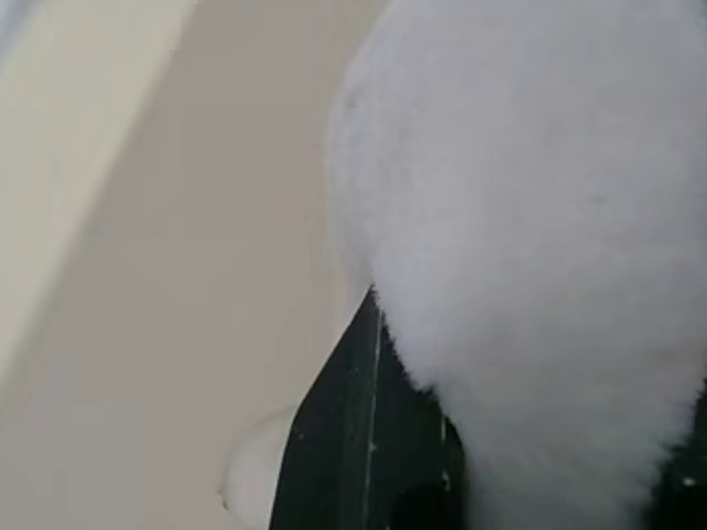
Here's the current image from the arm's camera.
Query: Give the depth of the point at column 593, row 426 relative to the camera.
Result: around 6.1 centimetres
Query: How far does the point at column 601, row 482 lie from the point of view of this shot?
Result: around 6.1 centimetres
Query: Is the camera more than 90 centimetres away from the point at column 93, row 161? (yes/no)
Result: no
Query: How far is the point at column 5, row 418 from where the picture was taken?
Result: around 35.2 centimetres
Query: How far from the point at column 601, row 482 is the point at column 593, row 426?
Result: around 0.5 centimetres
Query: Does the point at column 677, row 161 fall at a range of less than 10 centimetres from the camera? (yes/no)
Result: yes
